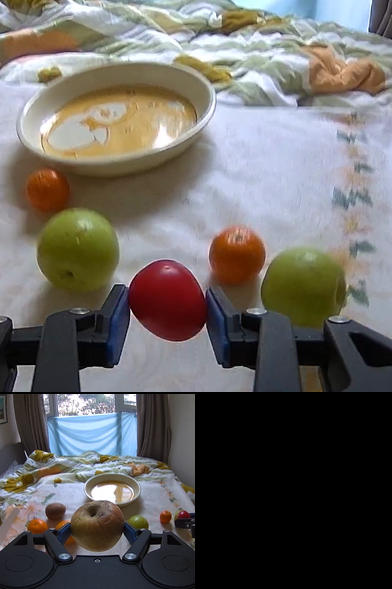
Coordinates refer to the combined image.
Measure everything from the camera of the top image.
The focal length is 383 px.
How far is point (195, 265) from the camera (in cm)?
26.0
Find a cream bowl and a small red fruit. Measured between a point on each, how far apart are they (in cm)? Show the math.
Cream bowl: at (206, 115), depth ≈ 33.0 cm
Small red fruit: at (167, 307), depth ≈ 13.0 cm
Offset across the image ≈ 12.0 cm
Depth offset = 33.0 − 13.0 = 20.0 cm
Total distance = √(offset across the image² + depth offset²) = √(12.0² + 20.0²) = 23.3 cm
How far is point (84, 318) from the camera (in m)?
0.099
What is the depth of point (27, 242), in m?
0.284
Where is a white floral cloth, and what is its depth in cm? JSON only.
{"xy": [287, 177], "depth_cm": 31.6}
